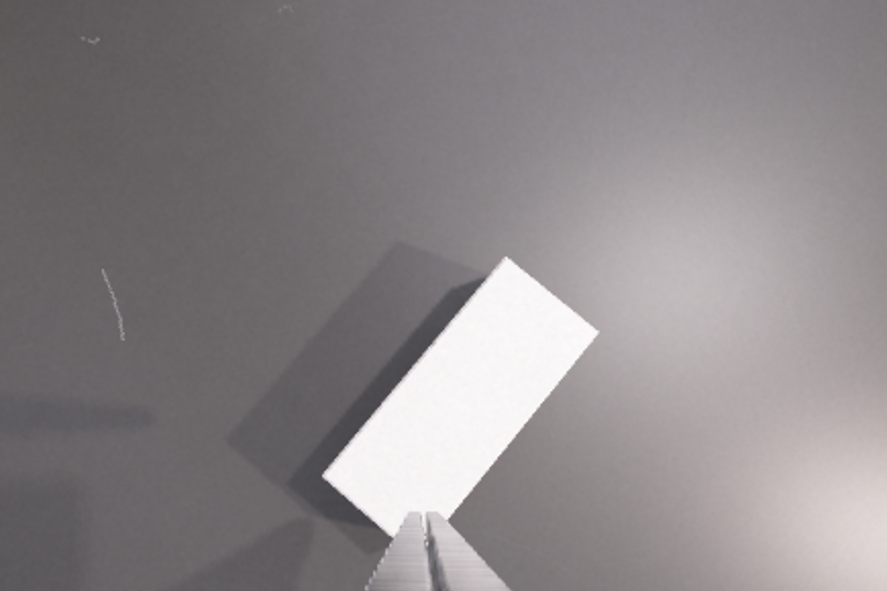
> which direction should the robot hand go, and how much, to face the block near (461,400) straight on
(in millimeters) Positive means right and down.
(13, -14)
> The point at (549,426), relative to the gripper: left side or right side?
right
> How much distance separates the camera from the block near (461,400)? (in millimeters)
177
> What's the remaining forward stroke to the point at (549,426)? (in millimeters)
67
